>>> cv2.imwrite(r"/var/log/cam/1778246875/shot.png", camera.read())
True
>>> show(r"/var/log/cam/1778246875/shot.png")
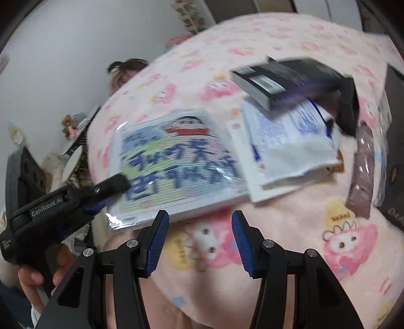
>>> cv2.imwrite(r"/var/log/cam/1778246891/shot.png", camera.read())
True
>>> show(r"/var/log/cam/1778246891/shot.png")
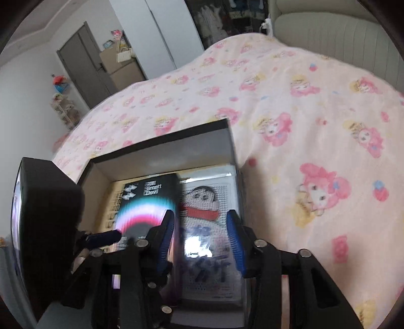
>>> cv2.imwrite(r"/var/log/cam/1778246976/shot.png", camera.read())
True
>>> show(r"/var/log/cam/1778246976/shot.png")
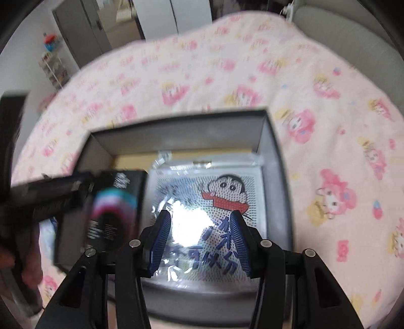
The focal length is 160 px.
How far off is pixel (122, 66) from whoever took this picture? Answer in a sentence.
Seen from the camera, pixel (122, 66) lies at a depth of 56.6 centimeters.

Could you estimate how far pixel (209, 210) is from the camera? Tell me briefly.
The camera is separated from pixel (209, 210) by 19.8 centimeters.

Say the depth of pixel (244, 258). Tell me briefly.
Pixel (244, 258) appears at a camera distance of 7.9 centimeters.

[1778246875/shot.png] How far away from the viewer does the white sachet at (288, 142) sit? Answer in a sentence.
The camera sees the white sachet at (288, 142) at a depth of 13.2 centimeters.

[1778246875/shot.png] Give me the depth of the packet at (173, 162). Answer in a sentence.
The range from the camera to the packet at (173, 162) is 15.9 centimeters.

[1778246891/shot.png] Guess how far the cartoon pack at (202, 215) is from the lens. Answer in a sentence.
As far as I can tell, the cartoon pack at (202, 215) is 20.0 centimeters from the camera.

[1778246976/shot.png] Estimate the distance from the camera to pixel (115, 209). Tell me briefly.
From the lens, pixel (115, 209) is about 21.5 centimeters away.

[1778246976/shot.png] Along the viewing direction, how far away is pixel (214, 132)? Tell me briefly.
From the lens, pixel (214, 132) is about 22.3 centimeters away.

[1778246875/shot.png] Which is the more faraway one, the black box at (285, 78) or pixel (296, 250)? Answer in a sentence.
Between the black box at (285, 78) and pixel (296, 250), the object deeper in the scene is the black box at (285, 78).

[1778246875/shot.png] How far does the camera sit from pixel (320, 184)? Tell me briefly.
The z-distance from the camera to pixel (320, 184) is 12.6 centimeters.

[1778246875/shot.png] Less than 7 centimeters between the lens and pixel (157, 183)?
no

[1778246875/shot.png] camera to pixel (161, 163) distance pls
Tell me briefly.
The distance between the lens and pixel (161, 163) is 16.1 centimeters.

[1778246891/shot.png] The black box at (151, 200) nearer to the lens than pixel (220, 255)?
no

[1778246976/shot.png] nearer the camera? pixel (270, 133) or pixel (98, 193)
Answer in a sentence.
Between pixel (270, 133) and pixel (98, 193), the lens is nearest to pixel (270, 133).

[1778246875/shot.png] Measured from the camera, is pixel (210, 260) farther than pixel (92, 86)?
no

